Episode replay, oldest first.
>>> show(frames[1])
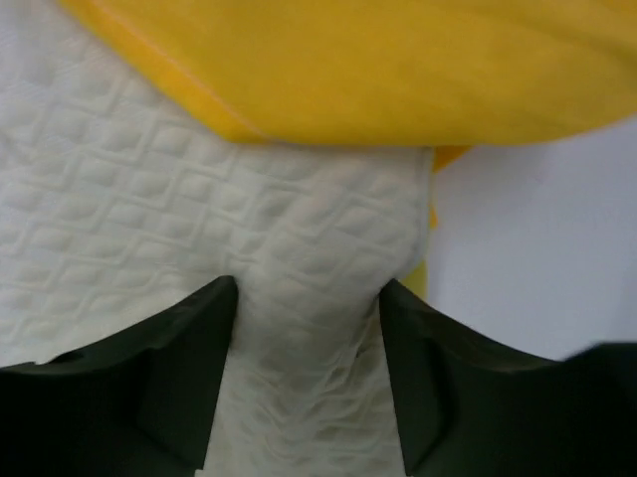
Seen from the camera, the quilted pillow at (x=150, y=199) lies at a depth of 5.5 in.
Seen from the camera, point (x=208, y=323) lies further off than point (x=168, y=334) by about 1.0 in.
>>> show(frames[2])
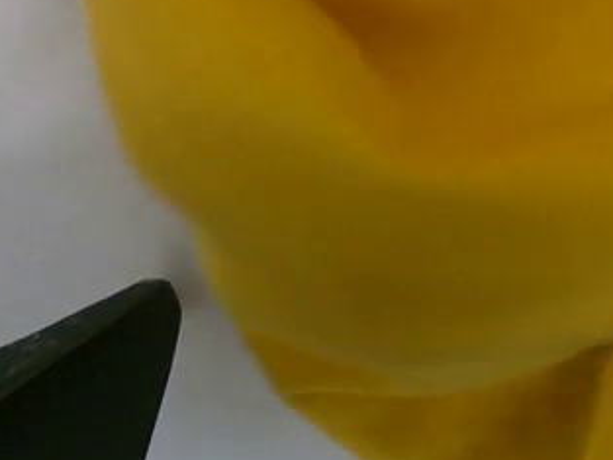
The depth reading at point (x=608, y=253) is 4.6 in.
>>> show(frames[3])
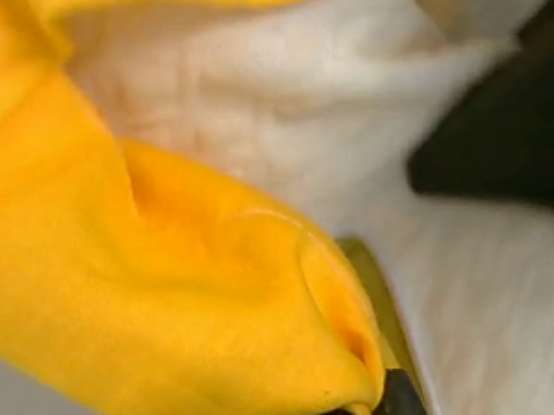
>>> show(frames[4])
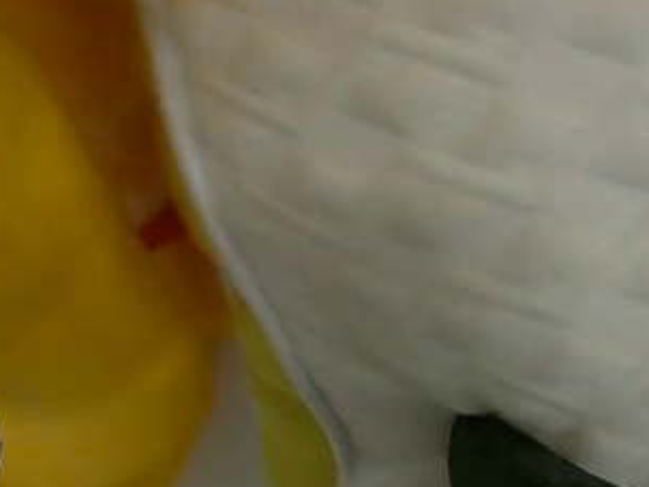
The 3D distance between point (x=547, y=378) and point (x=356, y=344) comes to 1.1 in.
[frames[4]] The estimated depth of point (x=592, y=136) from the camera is 4.5 in.
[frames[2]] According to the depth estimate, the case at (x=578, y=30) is 4.6 in from the camera.
